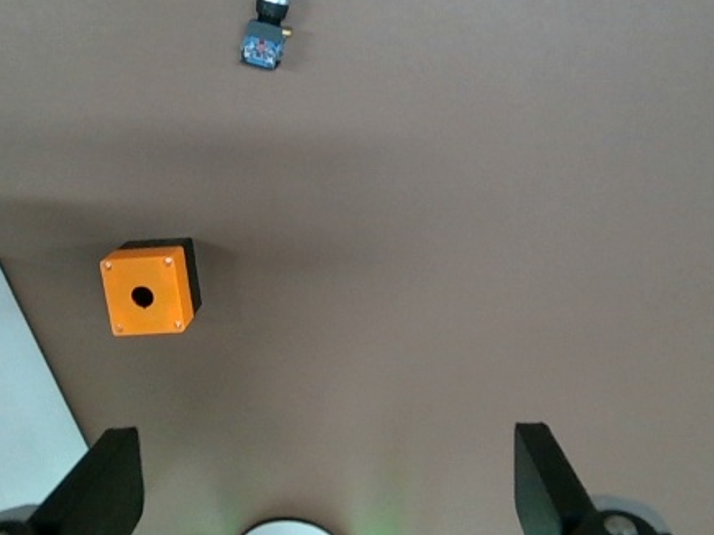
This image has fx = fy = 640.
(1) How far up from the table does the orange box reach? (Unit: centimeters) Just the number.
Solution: 6.3
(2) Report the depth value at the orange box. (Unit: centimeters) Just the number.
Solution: 60.5
